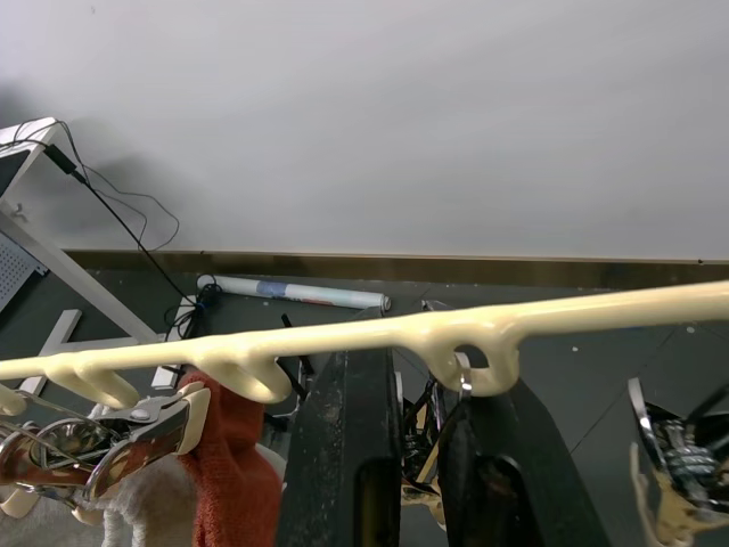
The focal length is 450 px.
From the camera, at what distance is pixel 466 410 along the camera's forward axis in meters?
0.07

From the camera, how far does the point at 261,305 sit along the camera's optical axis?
1219 millimetres

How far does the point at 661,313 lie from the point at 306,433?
0.05 metres

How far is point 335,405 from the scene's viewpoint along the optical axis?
68 millimetres

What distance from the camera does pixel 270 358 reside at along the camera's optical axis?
75 mm

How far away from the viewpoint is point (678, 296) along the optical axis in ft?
0.20

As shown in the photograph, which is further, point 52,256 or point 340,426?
point 52,256

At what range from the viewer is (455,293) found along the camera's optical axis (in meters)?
1.14

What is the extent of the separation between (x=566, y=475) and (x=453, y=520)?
2.0 centimetres

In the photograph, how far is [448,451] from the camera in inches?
2.84

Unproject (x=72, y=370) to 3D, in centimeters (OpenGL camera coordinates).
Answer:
(-5.2, -1.8, -7.9)

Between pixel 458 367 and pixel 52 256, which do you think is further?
pixel 52 256

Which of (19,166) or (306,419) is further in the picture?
(19,166)

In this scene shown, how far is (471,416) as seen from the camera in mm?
66

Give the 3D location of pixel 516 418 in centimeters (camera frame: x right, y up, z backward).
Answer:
(2.2, -2.2, -6.6)

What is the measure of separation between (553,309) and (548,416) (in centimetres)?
1.8

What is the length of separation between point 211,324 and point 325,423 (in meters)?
1.23

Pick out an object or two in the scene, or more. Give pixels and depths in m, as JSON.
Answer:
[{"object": "metal clip", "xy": [465, 376], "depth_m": 0.069}]
